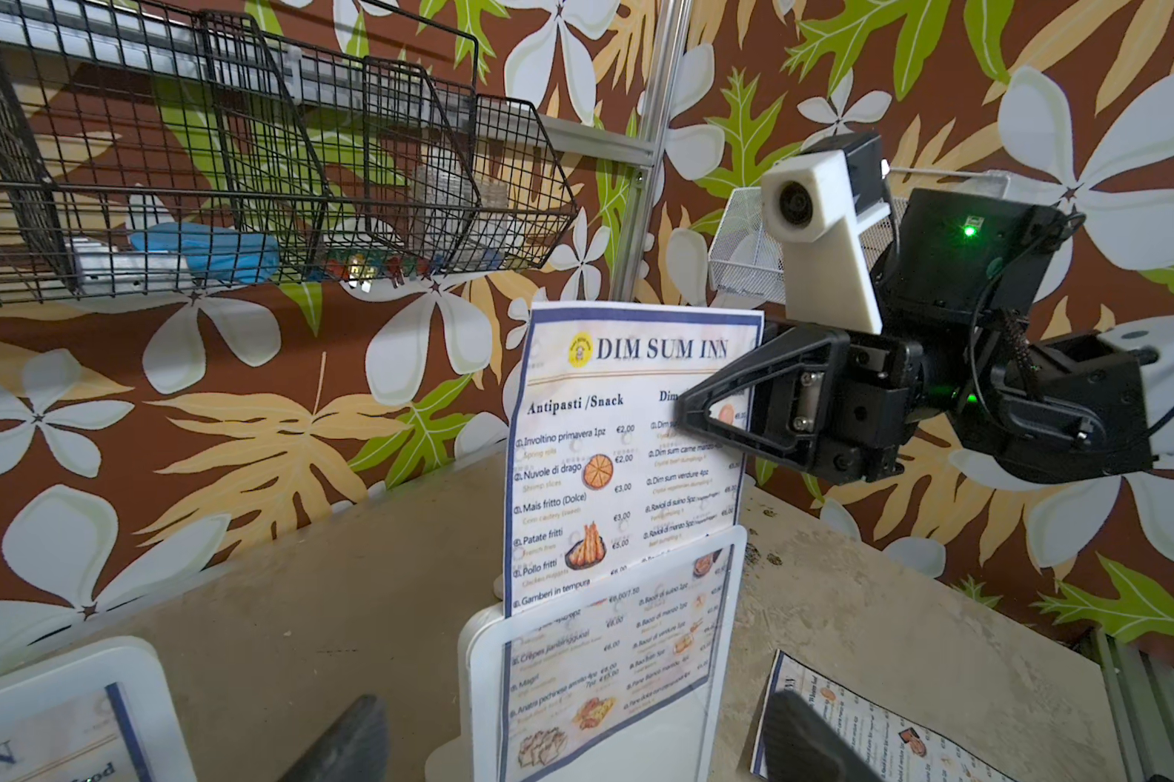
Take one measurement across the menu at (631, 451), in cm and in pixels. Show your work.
Physical span ≈ 10.8 cm
Opposite edges: (625, 567), (640, 306)
Span in pixels = sqrt((640 - 625)^2 + (567 - 306)^2) = 261 px
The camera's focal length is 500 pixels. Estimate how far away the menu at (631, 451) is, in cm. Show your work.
Depth = focal length * physical span / span in pixels = 500 * 10.8 / 261 = 20.7 cm
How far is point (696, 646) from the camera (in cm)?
28.0
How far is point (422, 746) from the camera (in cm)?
36.1
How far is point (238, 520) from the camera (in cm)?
49.7
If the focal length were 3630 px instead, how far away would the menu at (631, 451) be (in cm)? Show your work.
Depth = focal length * physical span / span in pixels = 3630 * 10.8 / 261 = 150.2 cm
